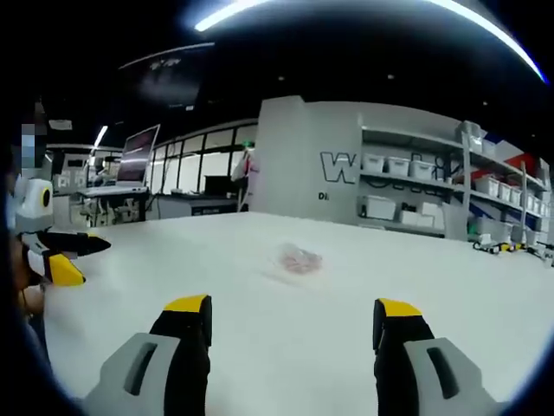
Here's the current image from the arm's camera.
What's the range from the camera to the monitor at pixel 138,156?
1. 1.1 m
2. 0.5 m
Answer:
2.
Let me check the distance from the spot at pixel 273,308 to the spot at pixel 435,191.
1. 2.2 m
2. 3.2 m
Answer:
2.
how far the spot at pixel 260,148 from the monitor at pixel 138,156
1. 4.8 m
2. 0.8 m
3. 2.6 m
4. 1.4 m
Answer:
3.
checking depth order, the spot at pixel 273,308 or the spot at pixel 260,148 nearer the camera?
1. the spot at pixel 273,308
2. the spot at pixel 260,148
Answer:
1.
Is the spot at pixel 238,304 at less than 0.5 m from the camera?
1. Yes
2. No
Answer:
1.
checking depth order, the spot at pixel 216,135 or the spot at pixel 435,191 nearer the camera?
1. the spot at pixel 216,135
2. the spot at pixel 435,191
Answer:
2.
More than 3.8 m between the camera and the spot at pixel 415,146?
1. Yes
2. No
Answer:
2.
